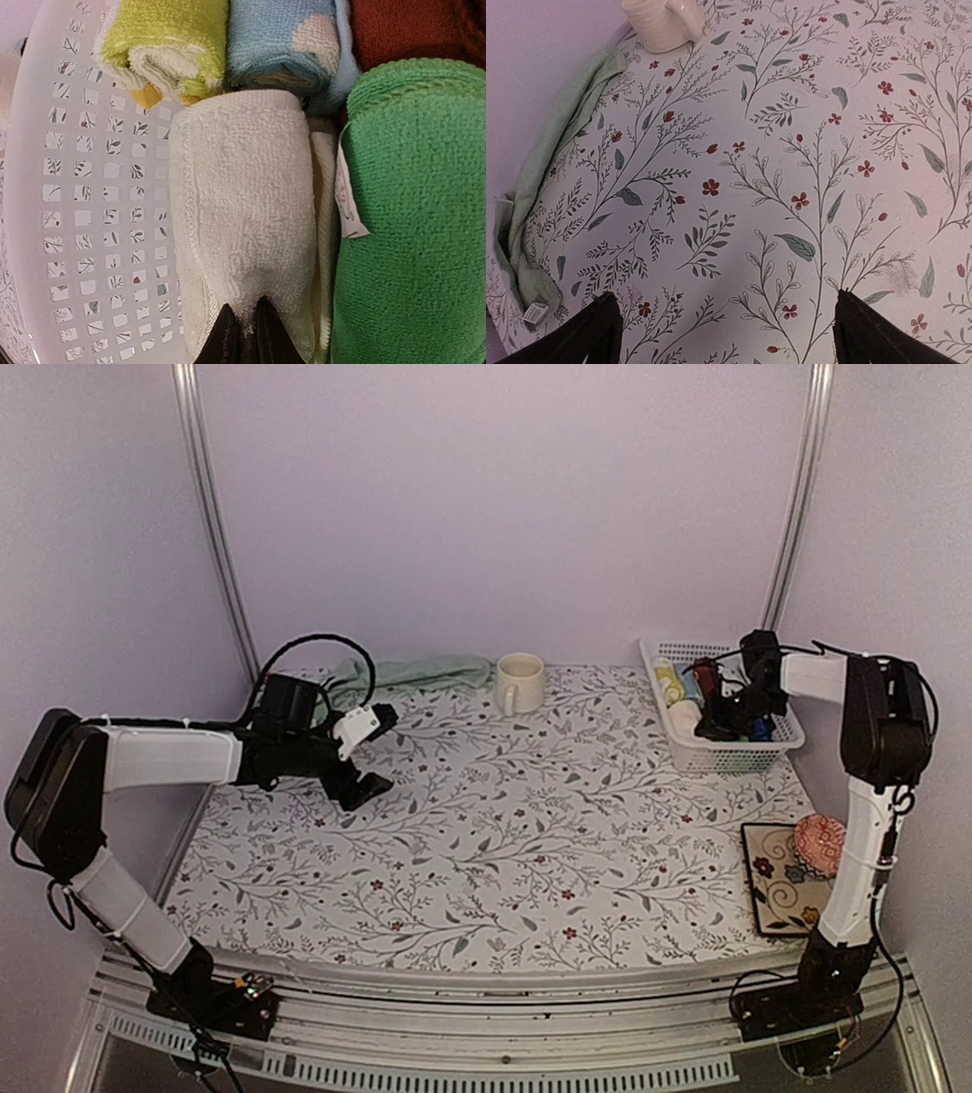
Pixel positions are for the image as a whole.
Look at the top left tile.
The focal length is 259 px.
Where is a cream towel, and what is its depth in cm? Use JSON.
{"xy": [243, 212], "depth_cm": 8.2}
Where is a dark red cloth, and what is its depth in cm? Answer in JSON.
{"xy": [410, 30], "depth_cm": 6.2}
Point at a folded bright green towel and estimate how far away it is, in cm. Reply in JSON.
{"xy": [417, 227], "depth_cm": 5.0}
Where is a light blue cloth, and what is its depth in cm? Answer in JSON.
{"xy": [282, 38], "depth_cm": 7.7}
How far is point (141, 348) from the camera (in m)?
0.109
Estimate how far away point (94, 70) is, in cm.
9.3
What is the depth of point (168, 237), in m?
0.130
